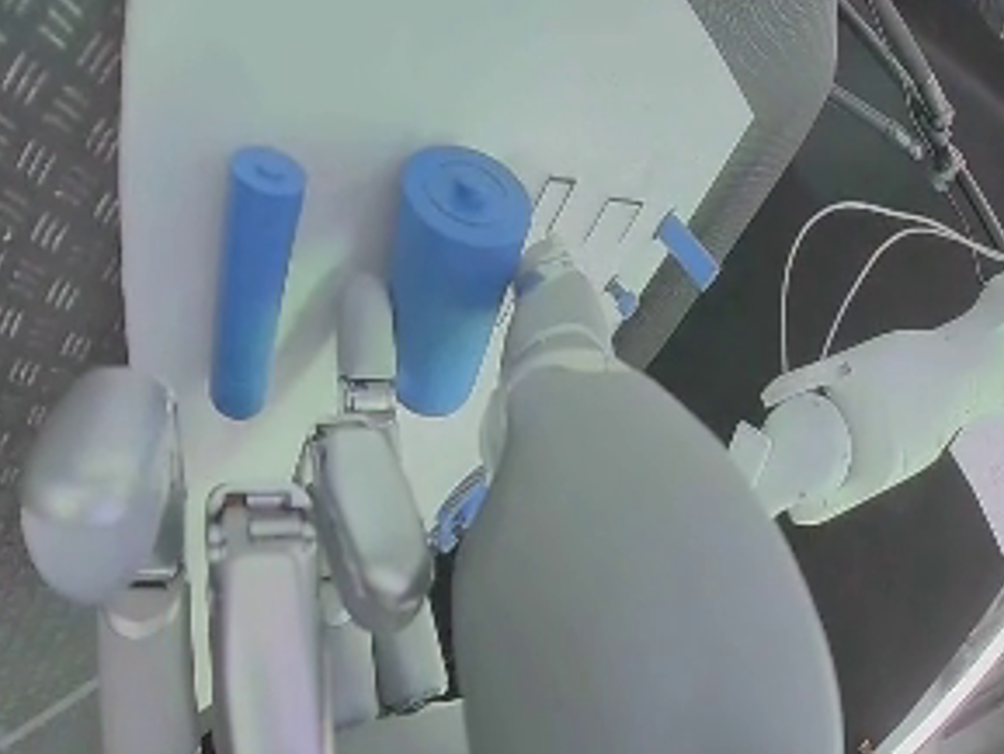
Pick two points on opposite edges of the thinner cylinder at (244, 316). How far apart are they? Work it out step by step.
Physical size ≈ 4.9 cm
Edge pixels: (228, 414), (272, 150)
Size in the image = √((272 - 228)² + (414 - 150)²) = 268 px
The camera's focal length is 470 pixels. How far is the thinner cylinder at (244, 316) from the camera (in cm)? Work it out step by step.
Depth = focal length · physical size / size in the image = 470 · 4.9 / 268 = 8.6 cm
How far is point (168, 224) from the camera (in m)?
0.076
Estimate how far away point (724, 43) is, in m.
0.181
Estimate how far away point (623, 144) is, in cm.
18.0
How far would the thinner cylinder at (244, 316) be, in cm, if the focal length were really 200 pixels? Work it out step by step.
Depth = focal length · physical size / size in the image = 200 · 4.9 / 268 = 3.7 cm
